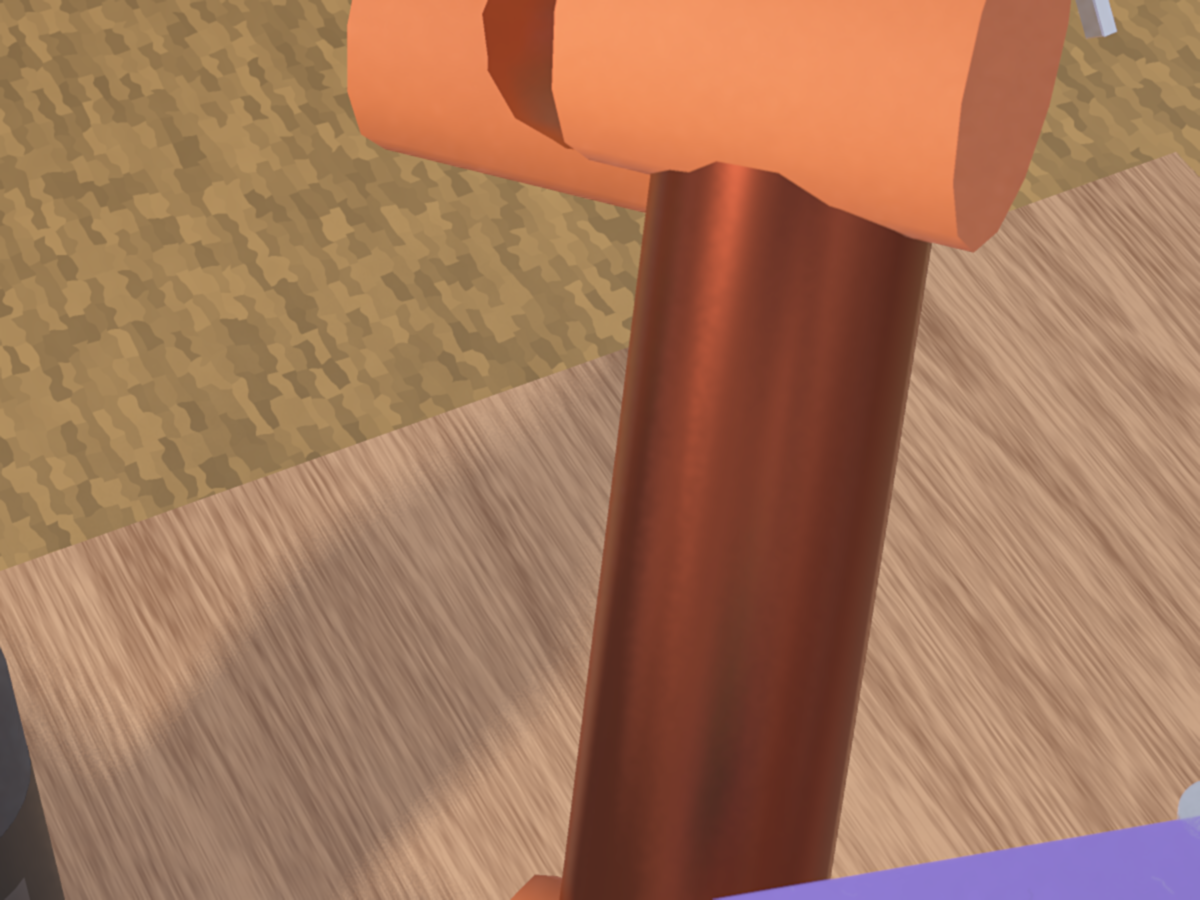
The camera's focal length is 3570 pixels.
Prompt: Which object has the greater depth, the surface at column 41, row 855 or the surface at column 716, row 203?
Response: the surface at column 41, row 855

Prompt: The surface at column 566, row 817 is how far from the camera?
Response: 45.8 inches

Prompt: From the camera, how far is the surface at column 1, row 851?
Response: 38.5 inches

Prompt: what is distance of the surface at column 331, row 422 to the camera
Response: 104.5 inches

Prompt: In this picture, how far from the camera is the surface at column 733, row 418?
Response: 31.0 inches

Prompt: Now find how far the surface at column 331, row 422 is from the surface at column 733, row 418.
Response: 74.0 inches

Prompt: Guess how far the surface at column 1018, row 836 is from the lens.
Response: 45.2 inches

